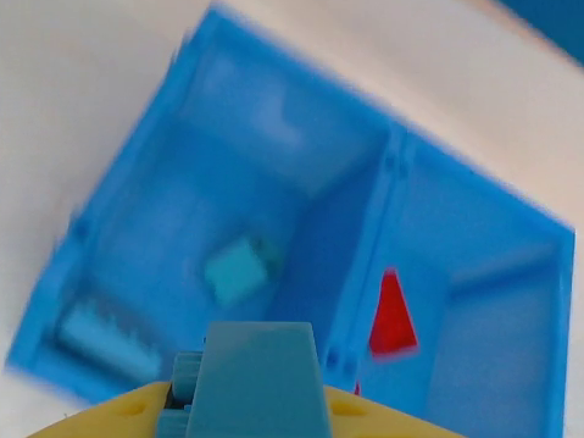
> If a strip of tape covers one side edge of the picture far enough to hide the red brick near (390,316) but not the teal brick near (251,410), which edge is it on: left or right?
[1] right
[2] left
1
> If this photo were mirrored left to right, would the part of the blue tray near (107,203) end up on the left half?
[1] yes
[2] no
2
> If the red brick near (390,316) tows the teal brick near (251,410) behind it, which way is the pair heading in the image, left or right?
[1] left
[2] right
2
